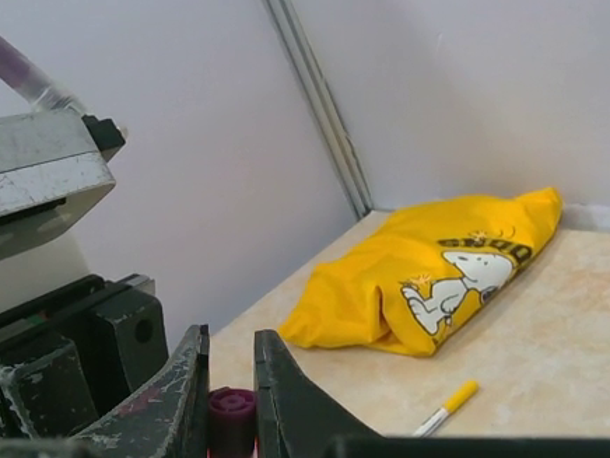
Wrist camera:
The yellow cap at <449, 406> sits 511 millimeters from the camera.
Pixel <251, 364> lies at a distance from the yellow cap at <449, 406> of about 291 millimeters.
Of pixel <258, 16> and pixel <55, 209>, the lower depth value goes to pixel <55, 209>.
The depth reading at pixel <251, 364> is 716 millimeters.
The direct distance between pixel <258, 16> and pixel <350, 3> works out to 160 millimeters.
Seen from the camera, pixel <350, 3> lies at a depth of 829 millimeters.
